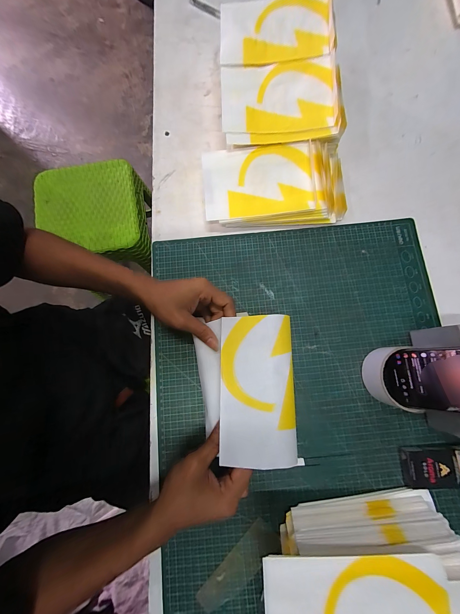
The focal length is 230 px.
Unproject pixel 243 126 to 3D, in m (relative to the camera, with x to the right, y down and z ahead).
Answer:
(0.021, -0.286, 0.369)

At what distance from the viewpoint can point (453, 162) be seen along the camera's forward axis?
429 millimetres

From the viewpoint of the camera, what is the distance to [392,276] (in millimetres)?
382

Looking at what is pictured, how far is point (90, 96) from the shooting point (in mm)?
1292

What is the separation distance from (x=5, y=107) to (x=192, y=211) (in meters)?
1.84

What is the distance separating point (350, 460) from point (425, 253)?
35.5 cm

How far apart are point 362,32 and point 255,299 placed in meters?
0.61

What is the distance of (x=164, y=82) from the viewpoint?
0.47 m

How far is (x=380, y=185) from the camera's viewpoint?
0.42 metres

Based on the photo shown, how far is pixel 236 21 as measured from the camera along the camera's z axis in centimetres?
38.5

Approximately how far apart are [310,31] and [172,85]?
26.1cm

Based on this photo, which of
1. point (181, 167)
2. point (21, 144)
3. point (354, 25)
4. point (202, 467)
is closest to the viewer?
point (202, 467)

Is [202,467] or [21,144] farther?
[21,144]

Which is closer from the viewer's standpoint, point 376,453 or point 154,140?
point 376,453

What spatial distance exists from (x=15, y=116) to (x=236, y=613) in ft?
7.11

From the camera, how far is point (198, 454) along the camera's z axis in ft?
0.90

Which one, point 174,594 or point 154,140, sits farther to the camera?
point 154,140

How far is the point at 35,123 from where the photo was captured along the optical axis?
49.61 inches

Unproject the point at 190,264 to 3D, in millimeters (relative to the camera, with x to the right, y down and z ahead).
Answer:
(-67, -71, 388)

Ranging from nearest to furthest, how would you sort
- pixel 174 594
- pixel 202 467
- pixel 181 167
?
pixel 202 467 < pixel 174 594 < pixel 181 167

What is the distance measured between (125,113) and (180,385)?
1568 mm

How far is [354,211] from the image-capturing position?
40.2cm

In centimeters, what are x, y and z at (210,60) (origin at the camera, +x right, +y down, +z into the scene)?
(-4.0, -49.3, 46.5)
